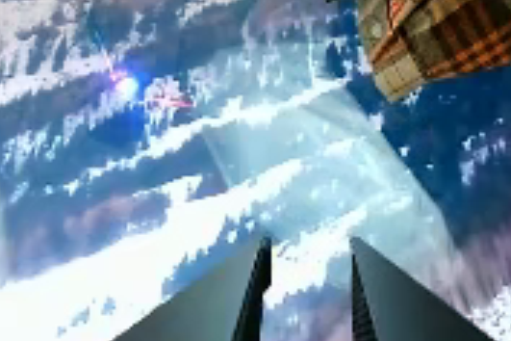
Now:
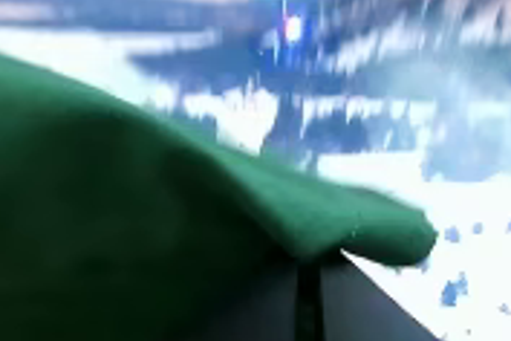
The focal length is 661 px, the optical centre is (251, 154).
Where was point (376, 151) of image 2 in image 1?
[176, 218]
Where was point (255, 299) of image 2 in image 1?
on the gripper
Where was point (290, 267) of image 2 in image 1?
on the gripper
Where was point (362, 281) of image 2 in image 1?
on the gripper
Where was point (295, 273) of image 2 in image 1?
on the gripper
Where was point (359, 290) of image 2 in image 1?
on the gripper
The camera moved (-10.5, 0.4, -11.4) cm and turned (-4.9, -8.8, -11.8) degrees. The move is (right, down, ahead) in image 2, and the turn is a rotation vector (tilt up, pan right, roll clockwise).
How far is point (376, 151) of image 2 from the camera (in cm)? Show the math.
In image 1: (176, 218)
Lens distortion: small
With the camera's turn undone = (176, 218) rotated by (4.9, 8.8, 11.8) degrees = (272, 155)
Disparity in x = 272 − 376 = -104 px
Pixels from centre = 272 − 251 = 21 px
Depth = (focal length × move right − pixels from centre × move ahead) / disparity = (661 × (-10.5) − 21 × (-11.4)) / (-104) = (-6940.5 − (-239.4)) / (-104) = -6701.1 / (-104) = 64.4 cm
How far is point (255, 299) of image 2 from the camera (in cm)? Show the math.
In image 1: it moves with the camera, so can't triangulate
Estimated depth ≈ 12.5 cm
